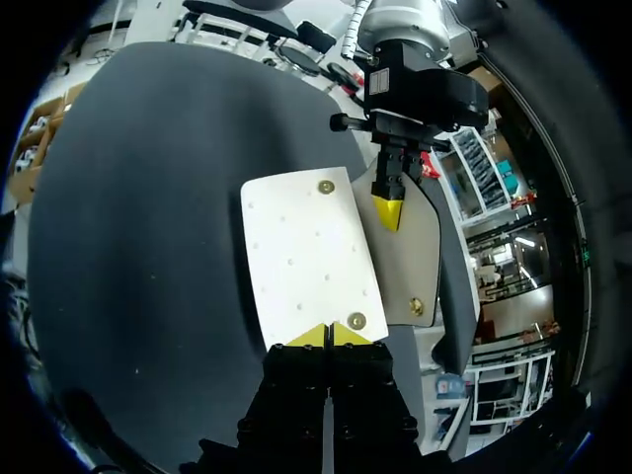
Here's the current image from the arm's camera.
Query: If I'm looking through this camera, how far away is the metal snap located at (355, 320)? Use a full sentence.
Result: From the lens, the metal snap located at (355, 320) is about 20cm away.
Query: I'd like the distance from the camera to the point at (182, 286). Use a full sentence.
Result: Measured from the camera, the point at (182, 286) is 17cm away.
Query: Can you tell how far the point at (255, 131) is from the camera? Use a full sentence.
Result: The photo places the point at (255, 131) at a depth of 31cm.
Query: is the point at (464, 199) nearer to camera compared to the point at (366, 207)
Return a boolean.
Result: false
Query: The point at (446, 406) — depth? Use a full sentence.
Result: The camera sees the point at (446, 406) at a depth of 101cm.
